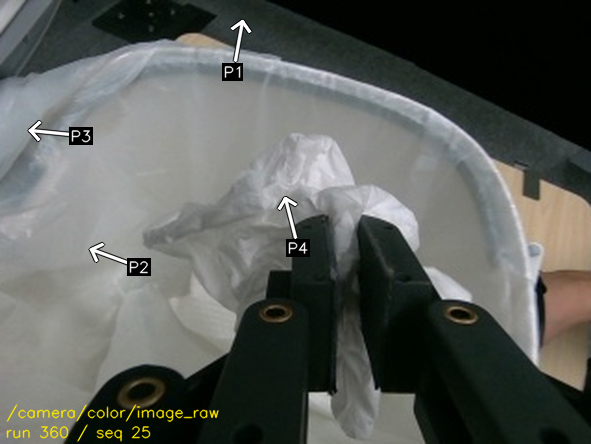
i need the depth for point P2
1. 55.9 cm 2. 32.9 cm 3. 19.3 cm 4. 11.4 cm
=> 3.
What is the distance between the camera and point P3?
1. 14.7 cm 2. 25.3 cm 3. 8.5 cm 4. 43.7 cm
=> 1.
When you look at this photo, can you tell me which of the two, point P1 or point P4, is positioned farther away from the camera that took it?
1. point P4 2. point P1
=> 2.
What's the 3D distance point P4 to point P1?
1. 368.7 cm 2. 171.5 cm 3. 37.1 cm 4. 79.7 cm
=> 2.
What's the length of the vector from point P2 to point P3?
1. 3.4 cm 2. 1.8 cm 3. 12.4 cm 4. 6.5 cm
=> 4.
